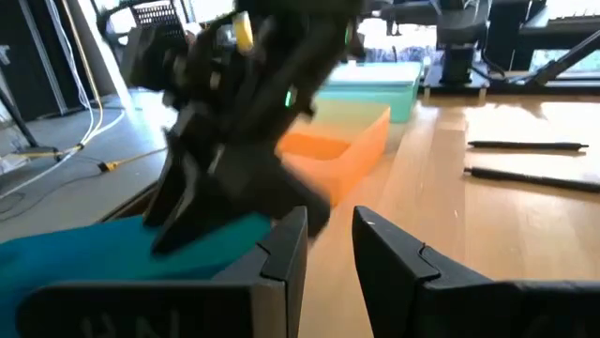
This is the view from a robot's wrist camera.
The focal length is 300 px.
Seen from the camera, the orange bin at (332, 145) lies at a depth of 51.7 centimetres.
For the fingers to line up with the black pen at (482, 173), the hand should shift 21.9 centimetres right.
In the pointing direction, the distance still to close between the jaws and the black pen at (482, 173) is 26.8 centimetres.
To be in line with the orange bin, the fingertips should slide 3.8 centimetres right.
